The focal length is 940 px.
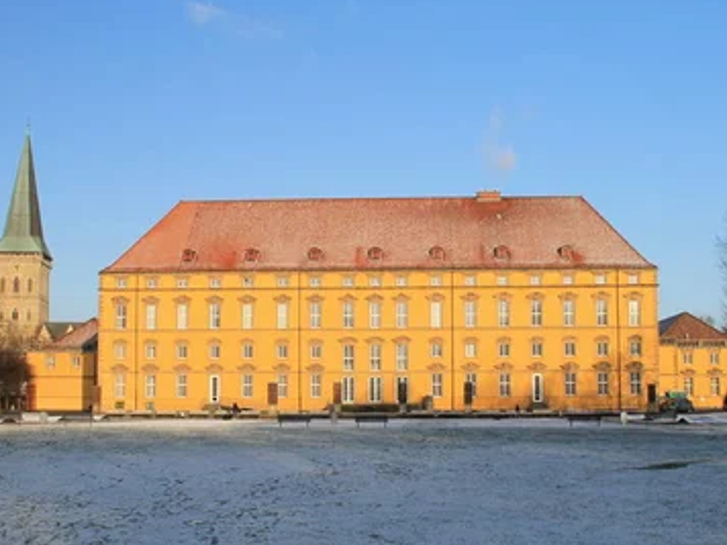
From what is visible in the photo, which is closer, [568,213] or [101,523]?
[101,523]

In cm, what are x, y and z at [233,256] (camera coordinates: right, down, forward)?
(-968, -120, 7051)

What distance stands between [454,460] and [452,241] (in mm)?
48657

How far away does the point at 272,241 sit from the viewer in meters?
70.9

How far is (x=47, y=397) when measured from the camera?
79.8m

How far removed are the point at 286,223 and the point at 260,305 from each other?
265 inches

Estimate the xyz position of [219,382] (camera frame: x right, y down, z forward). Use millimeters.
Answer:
(-10654, 8177, 69622)

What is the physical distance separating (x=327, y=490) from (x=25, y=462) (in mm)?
8660

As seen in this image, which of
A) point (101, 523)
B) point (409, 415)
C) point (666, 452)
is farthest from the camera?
point (409, 415)

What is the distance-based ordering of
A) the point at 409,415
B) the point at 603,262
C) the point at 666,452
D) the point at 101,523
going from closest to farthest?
1. the point at 101,523
2. the point at 666,452
3. the point at 409,415
4. the point at 603,262

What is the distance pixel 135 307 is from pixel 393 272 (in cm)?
1935

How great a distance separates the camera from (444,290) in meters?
68.9

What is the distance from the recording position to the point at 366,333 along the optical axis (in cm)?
6946

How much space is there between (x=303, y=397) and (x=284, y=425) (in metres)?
29.3

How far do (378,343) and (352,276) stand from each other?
5349 millimetres

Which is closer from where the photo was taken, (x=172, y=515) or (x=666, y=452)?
(x=172, y=515)

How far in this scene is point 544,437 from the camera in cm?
3037

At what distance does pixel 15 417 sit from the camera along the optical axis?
147ft

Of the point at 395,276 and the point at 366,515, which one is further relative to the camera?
the point at 395,276

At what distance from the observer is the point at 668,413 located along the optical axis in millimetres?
47300

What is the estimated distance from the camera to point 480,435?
3180 centimetres

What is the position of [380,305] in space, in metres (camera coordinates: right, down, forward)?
(1.28, 2.42, 69.39)

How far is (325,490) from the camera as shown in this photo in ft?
52.5
